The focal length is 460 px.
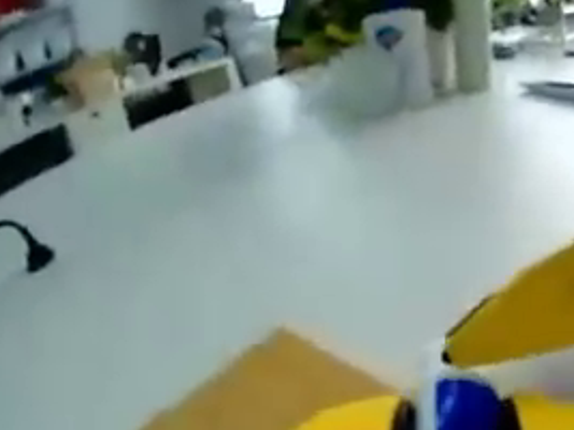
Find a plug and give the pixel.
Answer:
(39, 256)

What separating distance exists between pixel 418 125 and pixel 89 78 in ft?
9.71

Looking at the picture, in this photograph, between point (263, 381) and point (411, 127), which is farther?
point (411, 127)

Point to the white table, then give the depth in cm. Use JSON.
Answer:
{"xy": [188, 228], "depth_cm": 42.6}

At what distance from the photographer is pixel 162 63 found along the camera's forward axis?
410.1 cm

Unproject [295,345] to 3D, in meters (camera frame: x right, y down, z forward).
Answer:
(0.001, 0.056, 0.192)

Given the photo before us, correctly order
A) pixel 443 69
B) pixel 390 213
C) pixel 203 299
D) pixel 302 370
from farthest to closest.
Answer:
pixel 443 69, pixel 390 213, pixel 203 299, pixel 302 370

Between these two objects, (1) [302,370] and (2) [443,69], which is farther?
(2) [443,69]

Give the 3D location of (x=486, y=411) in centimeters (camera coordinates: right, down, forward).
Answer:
(4.7, 5.1, 9.9)

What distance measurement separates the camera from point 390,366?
0.20 metres

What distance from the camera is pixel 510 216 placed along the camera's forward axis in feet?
0.96

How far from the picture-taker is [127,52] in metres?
3.71

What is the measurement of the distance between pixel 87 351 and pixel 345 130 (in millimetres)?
440

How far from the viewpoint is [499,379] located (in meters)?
0.17

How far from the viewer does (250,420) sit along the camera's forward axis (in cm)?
16.1

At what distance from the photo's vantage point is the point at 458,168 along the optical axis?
395mm

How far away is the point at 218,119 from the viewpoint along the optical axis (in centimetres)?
90.8

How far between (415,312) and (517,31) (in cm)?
112.0

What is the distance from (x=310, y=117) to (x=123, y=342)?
1.719 feet
